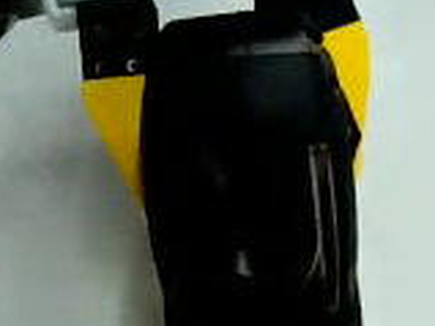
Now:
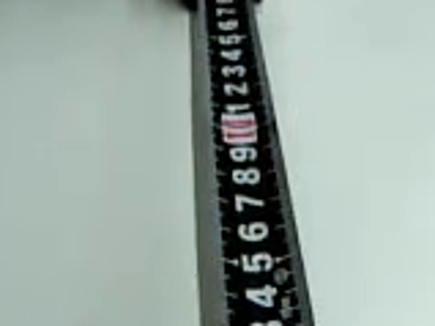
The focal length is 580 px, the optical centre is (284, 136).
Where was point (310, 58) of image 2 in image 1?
out of view
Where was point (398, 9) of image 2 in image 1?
out of view
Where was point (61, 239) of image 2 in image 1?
out of view
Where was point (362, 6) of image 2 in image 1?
out of view
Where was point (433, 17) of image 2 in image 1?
out of view
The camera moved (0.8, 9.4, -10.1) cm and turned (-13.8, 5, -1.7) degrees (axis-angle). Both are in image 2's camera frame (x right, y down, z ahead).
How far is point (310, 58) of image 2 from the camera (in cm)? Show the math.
In image 1: out of view, so can't triangulate
Estimated depth ≈ 22.5 cm
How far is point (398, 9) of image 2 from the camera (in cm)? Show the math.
In image 1: out of view, so can't triangulate
Estimated depth ≈ 24.9 cm
